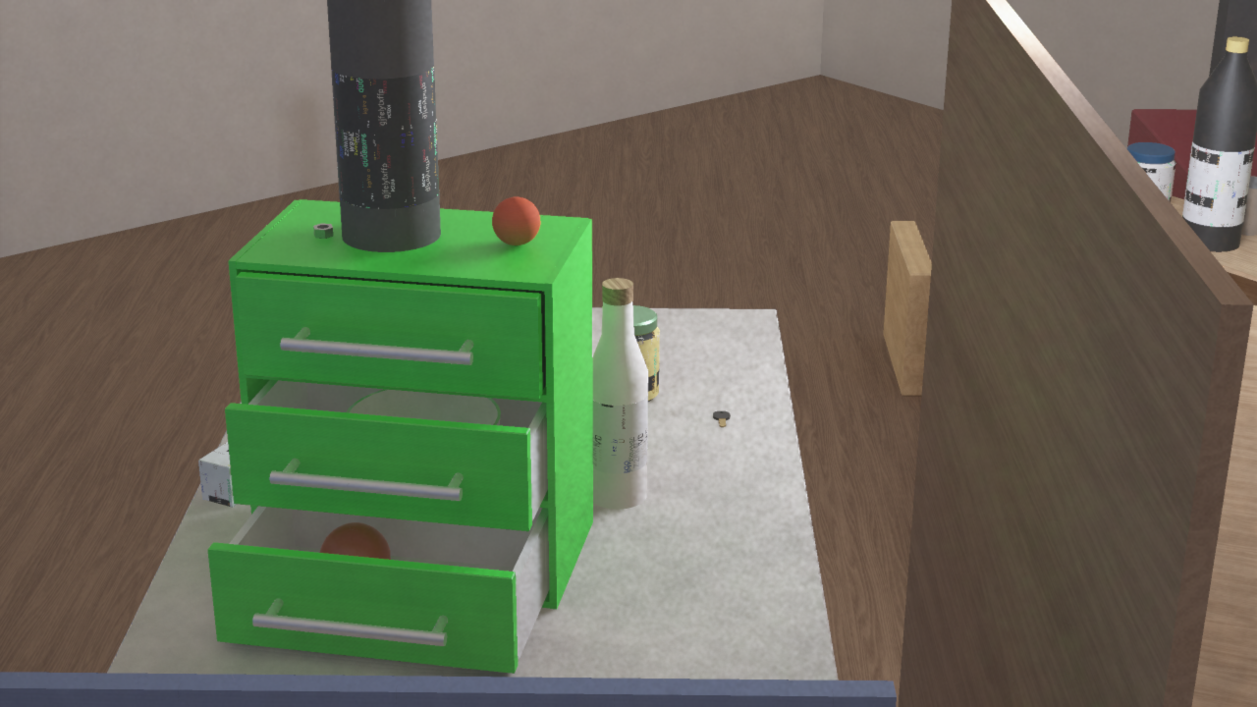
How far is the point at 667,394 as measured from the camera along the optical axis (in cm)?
205.5

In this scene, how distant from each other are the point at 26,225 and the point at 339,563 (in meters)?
3.496

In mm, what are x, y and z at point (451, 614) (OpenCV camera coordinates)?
(-149, 219, 1508)

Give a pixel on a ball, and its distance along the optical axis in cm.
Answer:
[516, 221], 156.2 cm

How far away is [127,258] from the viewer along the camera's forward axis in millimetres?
4681

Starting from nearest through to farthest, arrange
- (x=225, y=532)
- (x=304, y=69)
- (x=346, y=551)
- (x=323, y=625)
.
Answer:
1. (x=323, y=625)
2. (x=346, y=551)
3. (x=225, y=532)
4. (x=304, y=69)

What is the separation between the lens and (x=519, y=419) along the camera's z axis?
1686mm

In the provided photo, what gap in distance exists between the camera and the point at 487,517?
1537mm

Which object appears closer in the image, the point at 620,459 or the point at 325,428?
the point at 325,428

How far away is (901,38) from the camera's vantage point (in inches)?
238.71

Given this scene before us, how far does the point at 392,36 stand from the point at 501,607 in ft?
1.587

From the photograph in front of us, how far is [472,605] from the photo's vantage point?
1501mm

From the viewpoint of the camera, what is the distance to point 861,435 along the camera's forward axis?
12.283 feet

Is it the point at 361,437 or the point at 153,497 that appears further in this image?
the point at 153,497

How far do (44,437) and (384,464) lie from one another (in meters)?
2.406

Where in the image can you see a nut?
(323,231)

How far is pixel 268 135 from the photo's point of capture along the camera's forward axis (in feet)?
16.644

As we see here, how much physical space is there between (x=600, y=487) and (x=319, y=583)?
0.369 metres

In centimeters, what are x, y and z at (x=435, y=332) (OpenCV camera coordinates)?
(-16.4, -1.8, 152.8)
